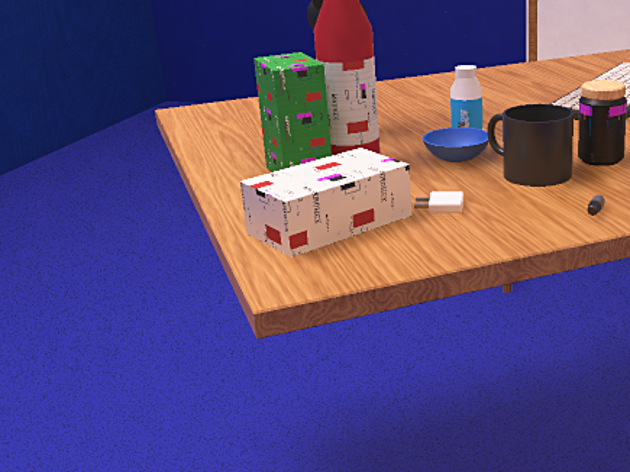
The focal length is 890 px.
distance from camera to the spot at pixel (303,132)? I need it in cm. Leave out the unit.
=> 115.0
Compare the spot at pixel (105,446) with the bowl near (456,139): which one is closer to the camera?
=> bowl near (456,139)
Range to the charger near (442,201)? I need it in cm. Leave out the unit.
=> 103.5
